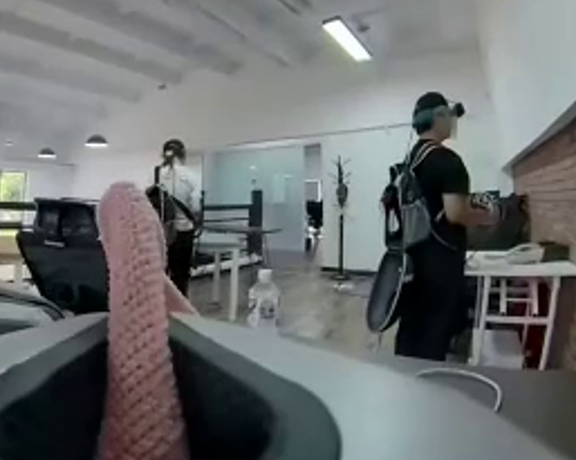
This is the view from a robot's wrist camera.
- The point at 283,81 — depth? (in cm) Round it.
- 558cm
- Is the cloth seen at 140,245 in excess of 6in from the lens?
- No
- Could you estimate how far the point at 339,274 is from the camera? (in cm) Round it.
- 576cm
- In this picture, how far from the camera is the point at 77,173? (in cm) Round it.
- 469cm
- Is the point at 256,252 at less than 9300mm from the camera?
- Yes
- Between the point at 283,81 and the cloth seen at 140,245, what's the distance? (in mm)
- 6019mm
